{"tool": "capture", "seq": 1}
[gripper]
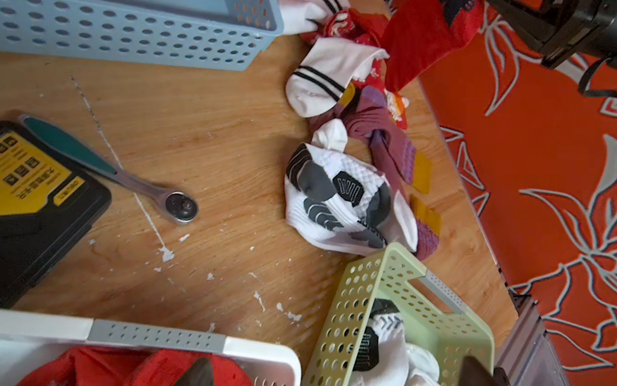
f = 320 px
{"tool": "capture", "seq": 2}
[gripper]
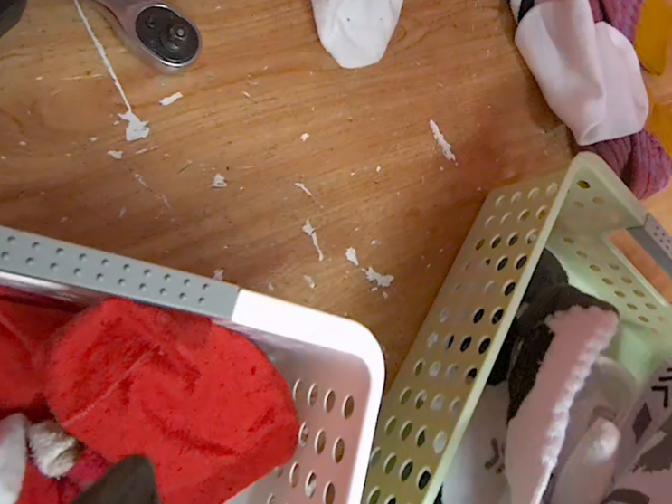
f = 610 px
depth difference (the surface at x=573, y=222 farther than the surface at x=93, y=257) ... 152 mm.
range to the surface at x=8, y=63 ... 276 mm.
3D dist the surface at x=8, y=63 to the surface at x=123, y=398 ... 143 mm.
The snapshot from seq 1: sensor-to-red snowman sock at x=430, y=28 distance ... 367 mm.
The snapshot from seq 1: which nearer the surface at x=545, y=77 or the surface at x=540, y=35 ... The surface at x=540, y=35.
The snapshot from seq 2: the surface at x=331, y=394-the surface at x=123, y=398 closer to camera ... The surface at x=123, y=398.
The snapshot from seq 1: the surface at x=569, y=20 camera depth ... 255 mm.
